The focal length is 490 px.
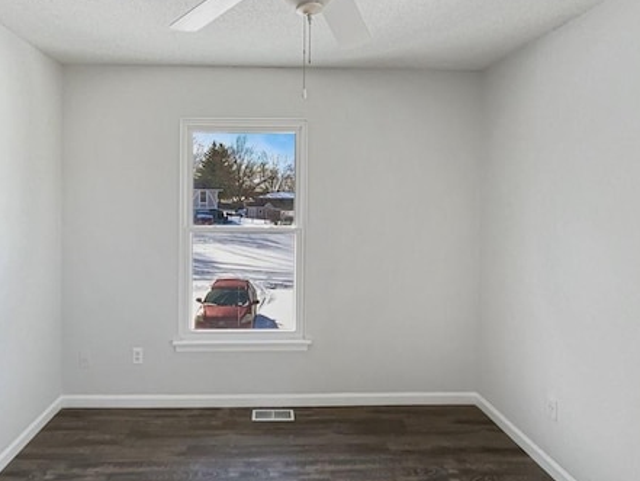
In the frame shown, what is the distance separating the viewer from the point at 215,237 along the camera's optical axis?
3.53 meters

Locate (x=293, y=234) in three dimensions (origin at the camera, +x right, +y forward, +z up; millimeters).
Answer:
(-202, 3572, 44)

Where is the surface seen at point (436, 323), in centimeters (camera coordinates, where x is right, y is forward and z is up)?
(83, 367, -60)

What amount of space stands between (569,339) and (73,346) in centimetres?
312

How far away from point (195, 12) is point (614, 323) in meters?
2.21

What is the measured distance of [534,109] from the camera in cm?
297

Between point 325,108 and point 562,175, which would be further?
point 325,108

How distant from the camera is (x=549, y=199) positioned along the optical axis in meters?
2.85

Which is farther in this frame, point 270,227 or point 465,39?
point 270,227

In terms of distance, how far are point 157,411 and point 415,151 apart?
2.61m

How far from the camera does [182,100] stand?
11.0 feet

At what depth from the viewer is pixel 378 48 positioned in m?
3.05

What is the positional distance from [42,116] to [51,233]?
76 centimetres

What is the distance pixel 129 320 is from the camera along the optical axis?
3.39 m

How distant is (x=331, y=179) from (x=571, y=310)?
1.68 m

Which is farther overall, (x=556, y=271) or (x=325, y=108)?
(x=325, y=108)

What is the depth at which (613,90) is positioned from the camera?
234cm

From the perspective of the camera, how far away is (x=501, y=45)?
305 centimetres

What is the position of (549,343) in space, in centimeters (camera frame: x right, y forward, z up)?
(125, 285, -57)

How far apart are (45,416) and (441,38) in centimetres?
344

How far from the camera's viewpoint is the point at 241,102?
340cm
